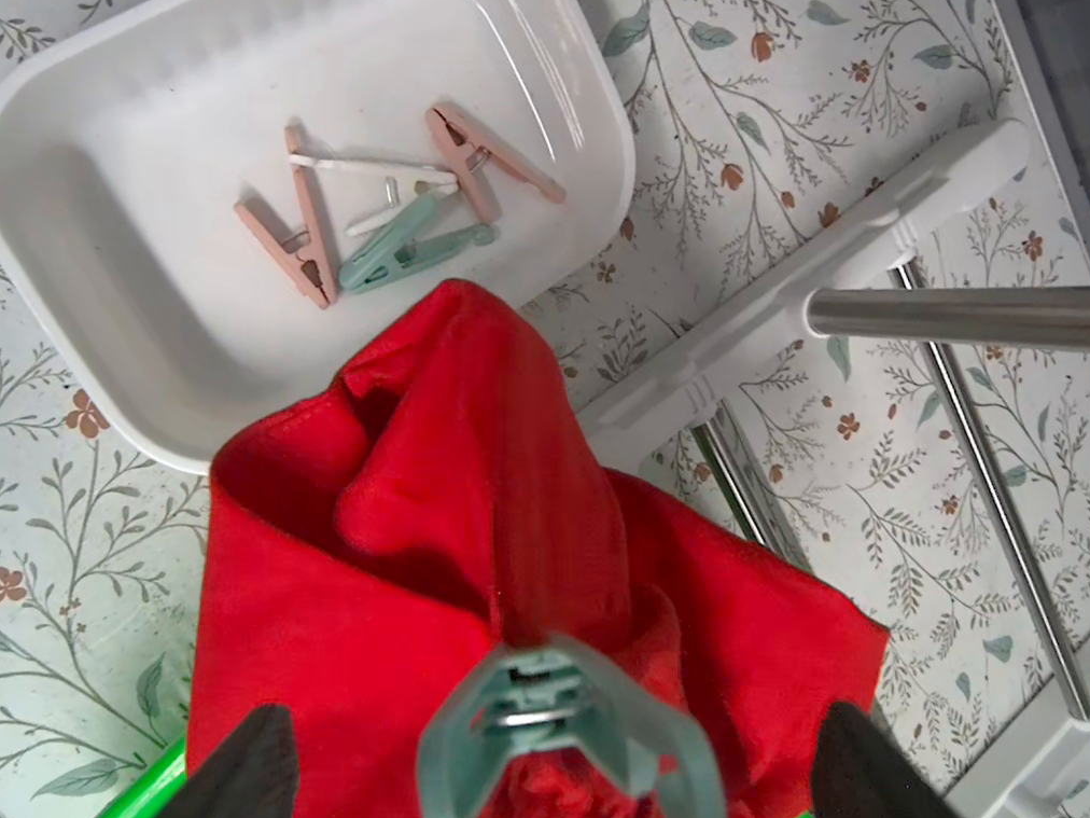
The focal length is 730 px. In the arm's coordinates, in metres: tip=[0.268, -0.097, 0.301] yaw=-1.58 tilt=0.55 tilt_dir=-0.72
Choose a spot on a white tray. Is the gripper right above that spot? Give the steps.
White tray: pixel (190, 132)
Where the gripper would land: (397, 498)
Gap right in the image ≈ -0.062 m
Gap up in the image ≈ 0.119 m
Image right, in the arm's axes = (cos(yaw), sin(yaw)) = (cos(-1.58), sin(-1.58)) = (-0.009, -1.000)
Image up, in the arm's axes = (-sin(yaw), cos(yaw)) = (1.000, -0.009)
Move = gap right × image right + gap up × image up = -0.062 × (-0.009, -1.000) + 0.119 × (1.000, -0.009) = (0.120, 0.061) m
Target = tip + move = (0.268, -0.097) + (0.120, 0.061) = (0.388, -0.036) m
Length of the move = √(0.120² + 0.061²) = 0.135 m
Lined up (within 0.02 m)? 0.135 ≥ 0.02, so no
